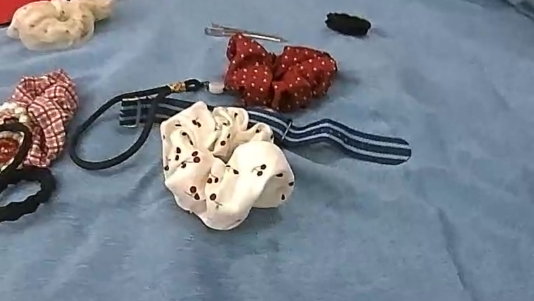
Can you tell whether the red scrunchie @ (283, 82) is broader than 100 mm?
no
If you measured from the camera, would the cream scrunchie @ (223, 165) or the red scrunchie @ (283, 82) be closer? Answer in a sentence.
When the cream scrunchie @ (223, 165) and the red scrunchie @ (283, 82) are compared by distance to the camera, the closer is the cream scrunchie.
